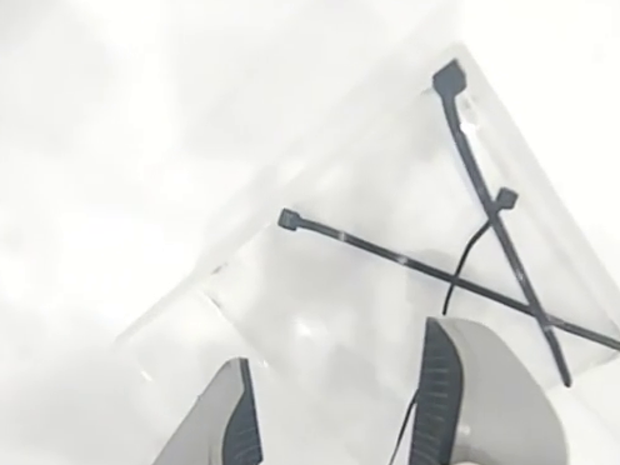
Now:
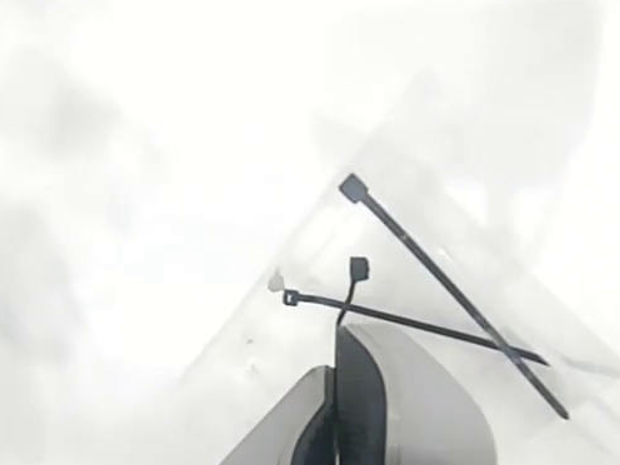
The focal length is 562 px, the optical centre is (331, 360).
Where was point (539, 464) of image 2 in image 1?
hidden
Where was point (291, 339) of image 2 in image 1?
[262, 302]
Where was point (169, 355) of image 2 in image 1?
[102, 313]
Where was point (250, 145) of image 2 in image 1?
[236, 65]
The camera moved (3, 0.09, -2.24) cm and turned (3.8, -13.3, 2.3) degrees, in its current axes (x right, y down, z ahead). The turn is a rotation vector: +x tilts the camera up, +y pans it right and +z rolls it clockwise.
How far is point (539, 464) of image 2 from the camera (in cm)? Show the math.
Same point in image 1: hidden, so can't triangulate
Estimated depth ≈ 16.9 cm
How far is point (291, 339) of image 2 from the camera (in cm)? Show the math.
Same point in image 1: (262, 302)
Lens distortion: small
Corrected for the turn = (262, 302) rotated by (-3.8, 13.3, -2.3) degrees = (392, 340)
Shift in x = 392 − 291 = 101 px
Pixels from centre = 392 − 331 = 61 px
Depth = (focal length × move right − pixels from centre × move ahead) / shift = (562 × 3 − 61 × (-2.24)) / 101 = (1686 − (-136.64)) / 101 = 1822.64 / 101 = 18.0 cm
